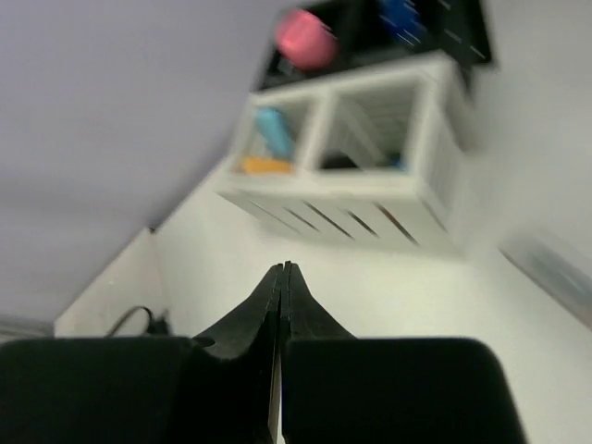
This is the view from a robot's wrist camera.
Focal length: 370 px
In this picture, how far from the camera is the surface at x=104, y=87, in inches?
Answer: 17.9 inches
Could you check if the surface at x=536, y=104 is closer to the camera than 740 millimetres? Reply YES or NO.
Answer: YES
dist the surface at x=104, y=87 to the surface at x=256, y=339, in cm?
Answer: 48.8 centimetres
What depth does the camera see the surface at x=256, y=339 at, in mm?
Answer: 74 millimetres
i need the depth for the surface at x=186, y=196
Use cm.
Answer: 61.4 centimetres
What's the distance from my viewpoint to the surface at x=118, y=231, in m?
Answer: 0.601 metres
